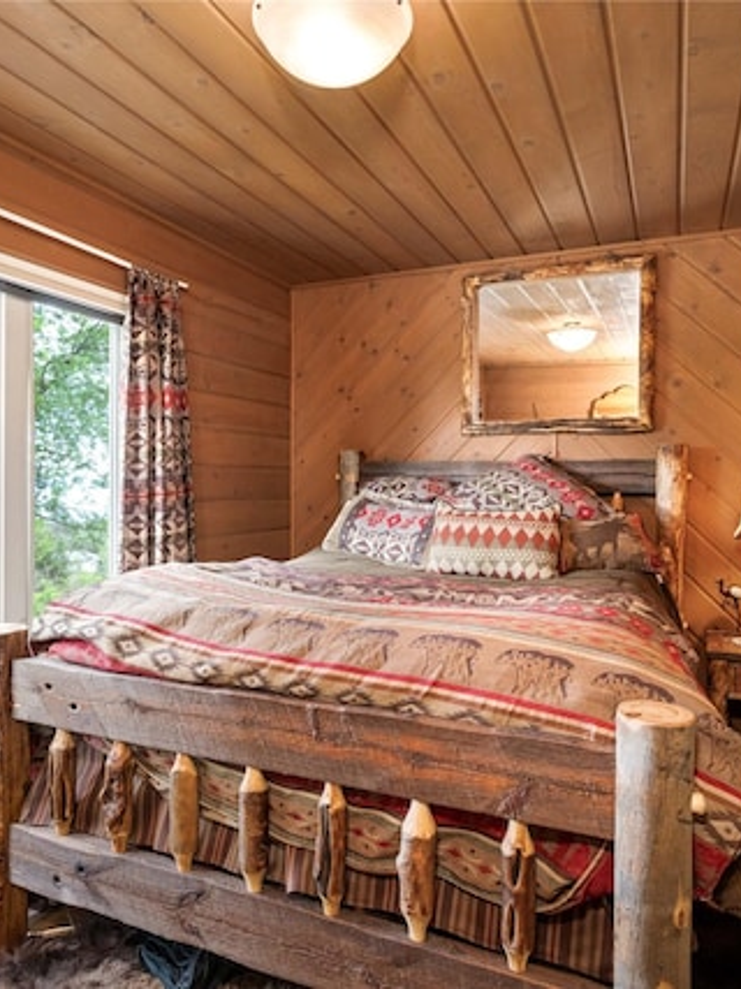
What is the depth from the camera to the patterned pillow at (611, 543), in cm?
244.7
